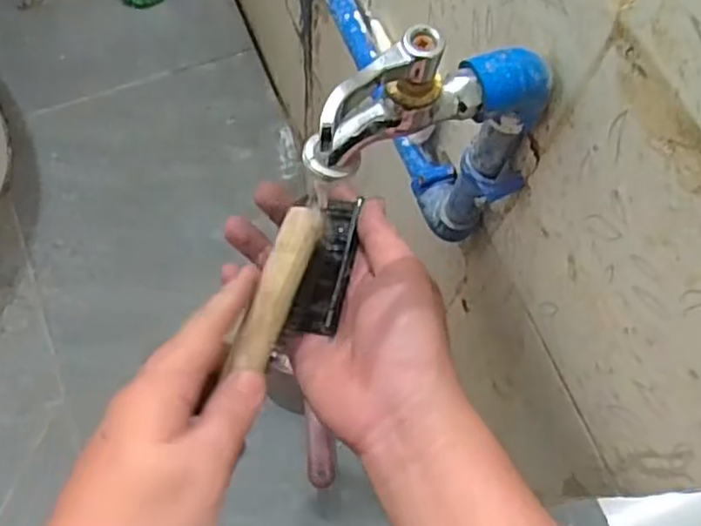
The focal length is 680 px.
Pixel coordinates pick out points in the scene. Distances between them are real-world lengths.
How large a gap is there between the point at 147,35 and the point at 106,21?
6.6cm

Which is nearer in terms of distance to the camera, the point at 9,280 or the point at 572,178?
the point at 572,178

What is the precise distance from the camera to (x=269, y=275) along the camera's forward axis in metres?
0.387

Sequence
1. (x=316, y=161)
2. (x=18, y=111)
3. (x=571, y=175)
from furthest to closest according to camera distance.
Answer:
(x=18, y=111), (x=571, y=175), (x=316, y=161)

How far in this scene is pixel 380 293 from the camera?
0.359 meters

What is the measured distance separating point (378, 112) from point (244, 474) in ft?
2.008

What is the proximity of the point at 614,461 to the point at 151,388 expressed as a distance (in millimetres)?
253

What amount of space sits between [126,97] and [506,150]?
0.757 m

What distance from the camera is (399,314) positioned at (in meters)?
0.349

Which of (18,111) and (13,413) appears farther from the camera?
(18,111)

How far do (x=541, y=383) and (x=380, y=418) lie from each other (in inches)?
5.70

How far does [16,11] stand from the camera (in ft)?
3.303

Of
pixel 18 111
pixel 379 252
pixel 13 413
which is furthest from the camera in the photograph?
pixel 18 111

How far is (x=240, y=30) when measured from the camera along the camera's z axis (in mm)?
1024

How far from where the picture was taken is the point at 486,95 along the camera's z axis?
0.288m

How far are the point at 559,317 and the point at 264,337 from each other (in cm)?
16.6

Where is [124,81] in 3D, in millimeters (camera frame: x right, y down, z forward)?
(-324, -261, 975)

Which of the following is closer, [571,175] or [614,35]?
[614,35]

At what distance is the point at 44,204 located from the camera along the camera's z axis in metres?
0.901

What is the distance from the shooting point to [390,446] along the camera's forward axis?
342 mm

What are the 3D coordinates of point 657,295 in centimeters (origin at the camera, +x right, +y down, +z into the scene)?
(13.3, 1.4, 29.3)

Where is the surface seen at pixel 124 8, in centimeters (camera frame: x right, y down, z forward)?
(-34.1, -38.4, 102.4)

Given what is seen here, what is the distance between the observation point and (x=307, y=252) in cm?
38.0
